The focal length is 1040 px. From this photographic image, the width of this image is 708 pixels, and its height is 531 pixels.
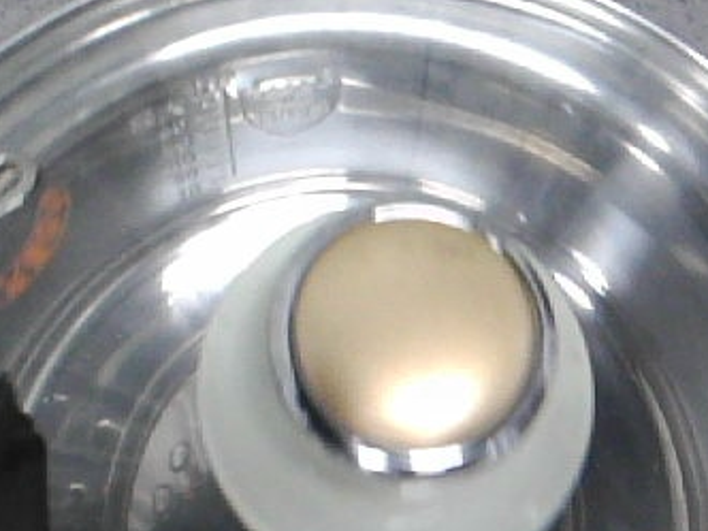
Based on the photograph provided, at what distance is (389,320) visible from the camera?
0.16 m

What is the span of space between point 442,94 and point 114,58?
8.1cm

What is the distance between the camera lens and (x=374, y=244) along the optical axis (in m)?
0.17

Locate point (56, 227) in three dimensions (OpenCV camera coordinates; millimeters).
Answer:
(-68, -9, 245)

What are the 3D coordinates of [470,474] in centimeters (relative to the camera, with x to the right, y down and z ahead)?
(1.8, 3.3, 16.3)

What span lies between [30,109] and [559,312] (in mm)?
126

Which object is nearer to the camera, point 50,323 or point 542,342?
point 542,342

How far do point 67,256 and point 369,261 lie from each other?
0.11 m

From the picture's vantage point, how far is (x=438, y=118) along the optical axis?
0.27m

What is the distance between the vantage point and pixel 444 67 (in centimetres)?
26.5

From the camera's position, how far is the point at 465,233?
0.17 metres

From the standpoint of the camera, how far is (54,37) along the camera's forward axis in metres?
0.24

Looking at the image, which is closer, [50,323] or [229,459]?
[229,459]

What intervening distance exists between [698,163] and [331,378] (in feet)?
0.44

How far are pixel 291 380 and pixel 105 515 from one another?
5.31 inches

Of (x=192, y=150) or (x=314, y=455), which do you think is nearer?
(x=314, y=455)

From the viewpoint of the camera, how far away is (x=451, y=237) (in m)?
0.17

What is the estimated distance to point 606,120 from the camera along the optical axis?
25.9 centimetres

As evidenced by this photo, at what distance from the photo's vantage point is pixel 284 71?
262 mm

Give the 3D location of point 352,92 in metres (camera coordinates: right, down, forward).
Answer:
(0.000, -0.044, 0.268)

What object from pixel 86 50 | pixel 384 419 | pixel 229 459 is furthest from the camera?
pixel 86 50

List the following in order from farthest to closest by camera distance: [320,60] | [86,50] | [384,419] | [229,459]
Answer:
1. [320,60]
2. [86,50]
3. [229,459]
4. [384,419]

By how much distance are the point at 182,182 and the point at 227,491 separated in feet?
0.34
